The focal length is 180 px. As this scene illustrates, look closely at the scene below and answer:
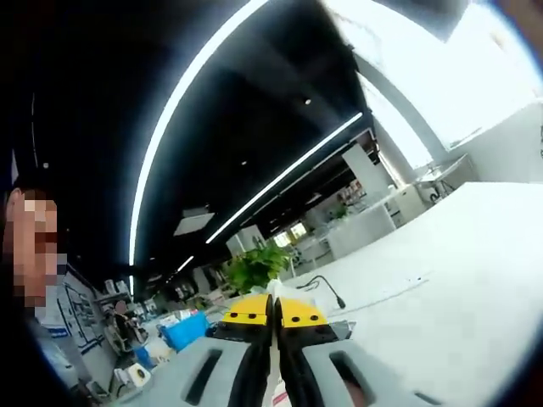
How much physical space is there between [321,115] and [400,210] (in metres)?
2.22

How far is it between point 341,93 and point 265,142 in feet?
5.59

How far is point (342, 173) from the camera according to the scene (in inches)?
217.43

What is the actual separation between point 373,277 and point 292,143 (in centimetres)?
335.6

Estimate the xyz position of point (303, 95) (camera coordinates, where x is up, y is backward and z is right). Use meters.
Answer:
(1.790, -2.408, 0.323)

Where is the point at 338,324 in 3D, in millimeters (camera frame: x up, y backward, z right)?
(-277, -354, 135)

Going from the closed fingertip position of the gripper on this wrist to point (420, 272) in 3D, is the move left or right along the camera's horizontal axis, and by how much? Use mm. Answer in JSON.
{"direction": "right", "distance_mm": 339}

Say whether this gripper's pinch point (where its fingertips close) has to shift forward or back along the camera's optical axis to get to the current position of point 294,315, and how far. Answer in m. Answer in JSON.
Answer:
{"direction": "back", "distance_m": 0.050}

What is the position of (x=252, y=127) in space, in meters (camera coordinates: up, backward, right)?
(1.288, -2.604, -0.476)

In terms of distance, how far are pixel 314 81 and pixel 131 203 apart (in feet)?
12.20

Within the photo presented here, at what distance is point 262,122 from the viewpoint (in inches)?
102.74

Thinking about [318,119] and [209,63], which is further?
[318,119]

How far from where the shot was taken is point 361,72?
2.08 m

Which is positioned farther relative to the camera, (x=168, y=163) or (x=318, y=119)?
(x=318, y=119)

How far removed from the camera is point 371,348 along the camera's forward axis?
0.718 ft

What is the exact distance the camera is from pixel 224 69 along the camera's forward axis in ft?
4.93

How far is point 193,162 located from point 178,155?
323 mm

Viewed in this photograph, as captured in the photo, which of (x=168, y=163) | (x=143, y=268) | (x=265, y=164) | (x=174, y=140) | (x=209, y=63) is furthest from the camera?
(x=143, y=268)

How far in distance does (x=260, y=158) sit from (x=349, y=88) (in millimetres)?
2230

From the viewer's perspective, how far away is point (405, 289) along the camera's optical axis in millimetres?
324

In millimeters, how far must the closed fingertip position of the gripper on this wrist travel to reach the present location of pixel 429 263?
439

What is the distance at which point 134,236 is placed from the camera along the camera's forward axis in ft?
9.31

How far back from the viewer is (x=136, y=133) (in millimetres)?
1521

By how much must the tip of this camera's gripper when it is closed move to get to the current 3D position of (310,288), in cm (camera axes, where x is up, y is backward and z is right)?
(-32.1, -66.2, 11.8)

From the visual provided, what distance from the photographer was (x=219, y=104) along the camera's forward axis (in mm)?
1930

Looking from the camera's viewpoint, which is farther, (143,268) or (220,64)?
(143,268)

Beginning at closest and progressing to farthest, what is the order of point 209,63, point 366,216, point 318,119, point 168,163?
point 366,216 < point 209,63 < point 168,163 < point 318,119
